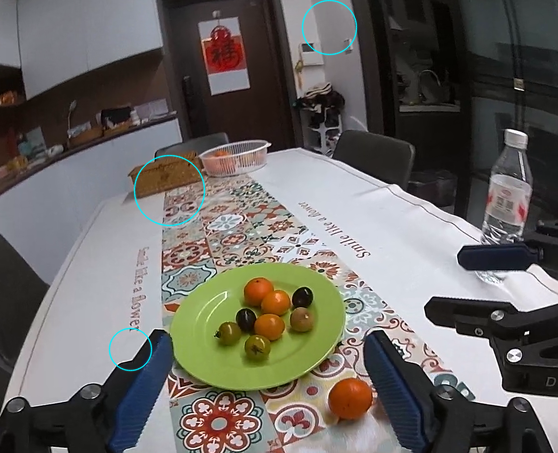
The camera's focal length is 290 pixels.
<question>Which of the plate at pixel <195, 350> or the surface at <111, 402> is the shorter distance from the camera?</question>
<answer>The surface at <111, 402></answer>
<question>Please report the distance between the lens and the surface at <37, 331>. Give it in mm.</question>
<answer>372 mm</answer>
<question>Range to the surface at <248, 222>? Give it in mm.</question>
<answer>638 mm</answer>
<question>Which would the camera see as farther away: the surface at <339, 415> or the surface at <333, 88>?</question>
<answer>The surface at <333, 88></answer>
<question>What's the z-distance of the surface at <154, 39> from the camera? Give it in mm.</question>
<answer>1475 mm</answer>
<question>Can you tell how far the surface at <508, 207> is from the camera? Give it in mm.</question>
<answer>294 mm</answer>
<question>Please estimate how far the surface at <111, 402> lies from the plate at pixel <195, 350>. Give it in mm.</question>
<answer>263 mm</answer>
